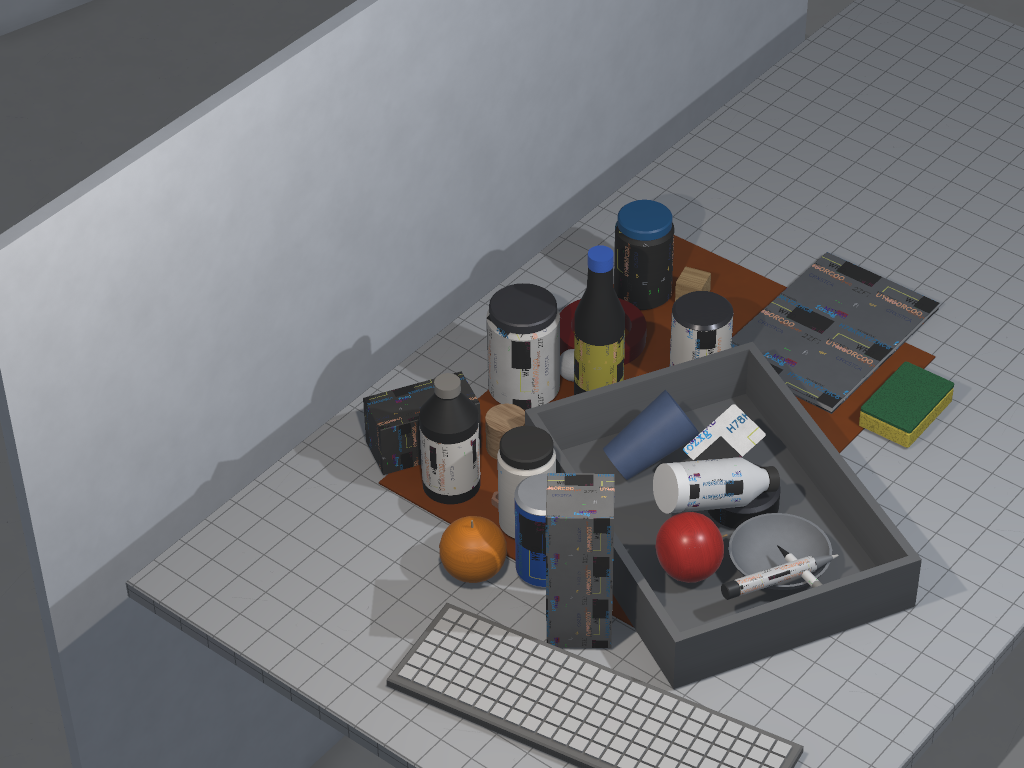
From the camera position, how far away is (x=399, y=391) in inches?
113.85

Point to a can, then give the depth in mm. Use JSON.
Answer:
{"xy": [700, 326], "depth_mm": 2917}

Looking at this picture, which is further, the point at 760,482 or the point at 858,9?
the point at 858,9

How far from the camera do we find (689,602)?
2727 millimetres

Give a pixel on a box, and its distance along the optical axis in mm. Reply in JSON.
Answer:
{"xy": [579, 559], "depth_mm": 2590}

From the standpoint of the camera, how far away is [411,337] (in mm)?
3318

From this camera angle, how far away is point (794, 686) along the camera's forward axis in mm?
2641

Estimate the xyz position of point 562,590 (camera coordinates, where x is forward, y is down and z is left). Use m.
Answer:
(2.622, 0.222, -0.054)

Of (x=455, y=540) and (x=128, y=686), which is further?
(x=128, y=686)

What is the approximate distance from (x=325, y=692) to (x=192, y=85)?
248.8cm

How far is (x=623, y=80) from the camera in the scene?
137.19 inches

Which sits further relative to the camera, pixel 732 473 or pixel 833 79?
pixel 833 79

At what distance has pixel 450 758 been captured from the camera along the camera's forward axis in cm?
257.3

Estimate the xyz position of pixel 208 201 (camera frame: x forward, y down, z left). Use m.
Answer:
(2.835, -0.212, 0.353)

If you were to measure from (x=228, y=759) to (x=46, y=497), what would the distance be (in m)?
0.711

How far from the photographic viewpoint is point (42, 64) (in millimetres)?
4969

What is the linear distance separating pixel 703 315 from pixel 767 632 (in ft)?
1.502

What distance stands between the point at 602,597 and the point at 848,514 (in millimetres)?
344

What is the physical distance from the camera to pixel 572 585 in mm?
2617
